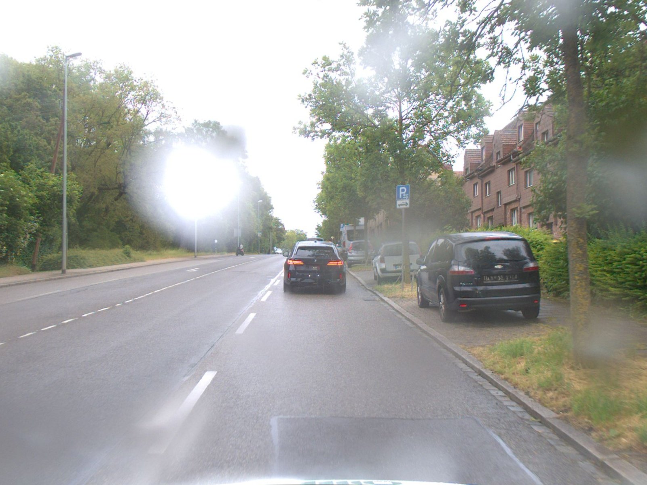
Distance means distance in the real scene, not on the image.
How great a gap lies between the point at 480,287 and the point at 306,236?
7.68 meters

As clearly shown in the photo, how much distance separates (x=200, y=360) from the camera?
8215 mm

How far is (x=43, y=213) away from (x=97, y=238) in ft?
109

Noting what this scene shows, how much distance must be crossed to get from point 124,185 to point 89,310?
5124 centimetres

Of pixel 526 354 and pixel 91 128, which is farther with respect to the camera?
pixel 91 128

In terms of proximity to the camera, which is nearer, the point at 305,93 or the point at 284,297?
the point at 284,297

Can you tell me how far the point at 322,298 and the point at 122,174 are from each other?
4566 centimetres

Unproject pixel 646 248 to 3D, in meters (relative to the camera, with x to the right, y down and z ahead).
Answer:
(6.00, 0.10, 12.18)

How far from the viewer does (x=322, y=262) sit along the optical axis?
736 inches

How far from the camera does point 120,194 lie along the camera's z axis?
66170mm

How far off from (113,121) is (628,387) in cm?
6986

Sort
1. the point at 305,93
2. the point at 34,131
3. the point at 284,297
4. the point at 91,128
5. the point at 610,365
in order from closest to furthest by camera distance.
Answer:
the point at 610,365
the point at 284,297
the point at 305,93
the point at 34,131
the point at 91,128

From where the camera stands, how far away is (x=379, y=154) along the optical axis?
20712mm

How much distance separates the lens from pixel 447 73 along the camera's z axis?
9479 millimetres

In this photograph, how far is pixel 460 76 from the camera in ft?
29.4

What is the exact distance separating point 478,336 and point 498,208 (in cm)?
3919

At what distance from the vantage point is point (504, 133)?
4798 centimetres

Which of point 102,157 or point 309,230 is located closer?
point 309,230

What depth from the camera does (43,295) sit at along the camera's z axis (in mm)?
18923

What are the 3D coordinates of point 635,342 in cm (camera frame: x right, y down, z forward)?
(442, 135, 932)

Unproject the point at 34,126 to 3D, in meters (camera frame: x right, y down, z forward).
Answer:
(-20.24, -7.71, 45.41)

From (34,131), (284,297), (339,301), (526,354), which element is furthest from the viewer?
(34,131)

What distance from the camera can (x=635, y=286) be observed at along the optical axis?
12405 millimetres
